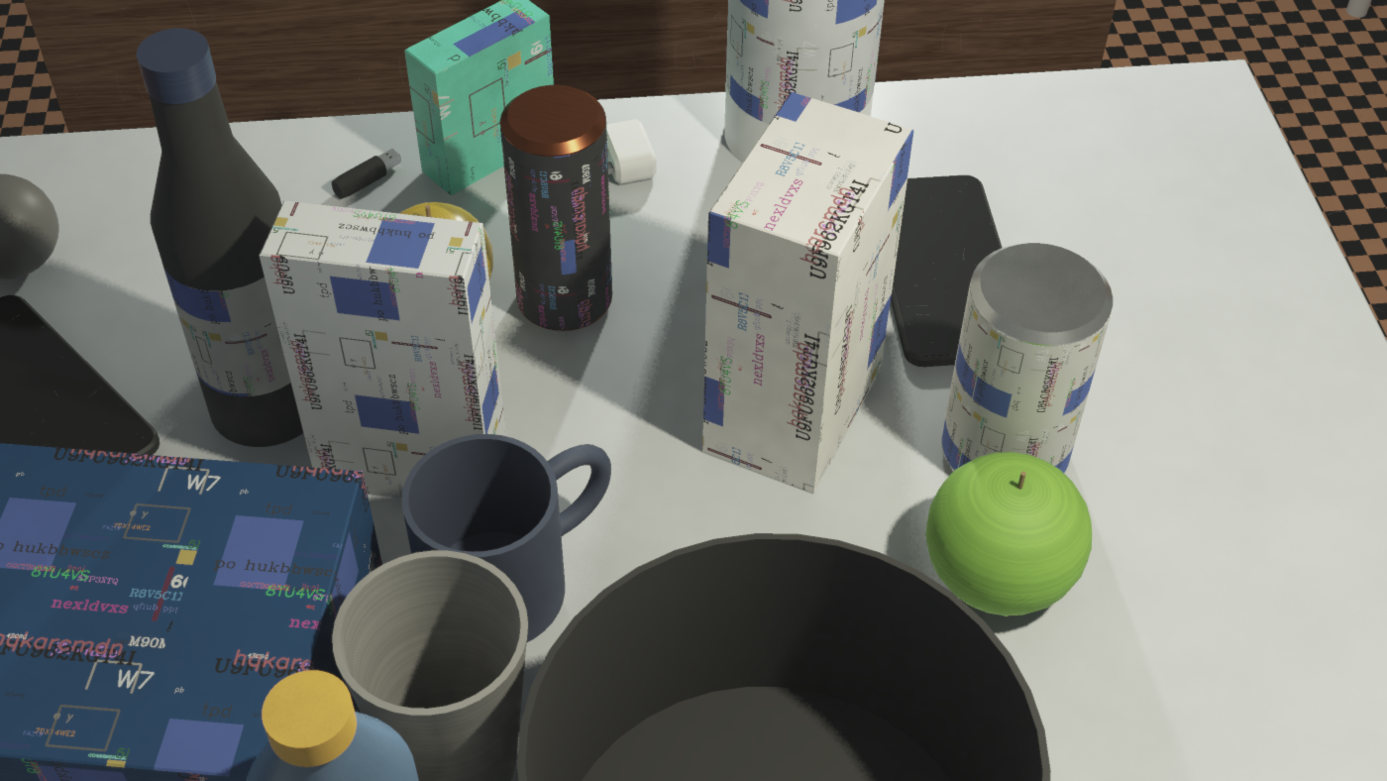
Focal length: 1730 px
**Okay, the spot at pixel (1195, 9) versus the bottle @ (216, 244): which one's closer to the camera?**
the bottle @ (216, 244)

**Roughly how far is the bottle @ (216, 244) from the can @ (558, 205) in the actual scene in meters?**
approximately 0.17 m

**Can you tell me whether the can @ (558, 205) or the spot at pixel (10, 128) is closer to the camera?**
the can @ (558, 205)

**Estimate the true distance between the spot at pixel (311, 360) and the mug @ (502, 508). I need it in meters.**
approximately 0.12 m

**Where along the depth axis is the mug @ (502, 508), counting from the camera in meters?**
approximately 0.84 m

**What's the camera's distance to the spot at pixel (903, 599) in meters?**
approximately 0.72 m

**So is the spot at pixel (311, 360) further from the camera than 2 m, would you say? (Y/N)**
N

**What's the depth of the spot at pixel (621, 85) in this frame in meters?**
approximately 1.39 m

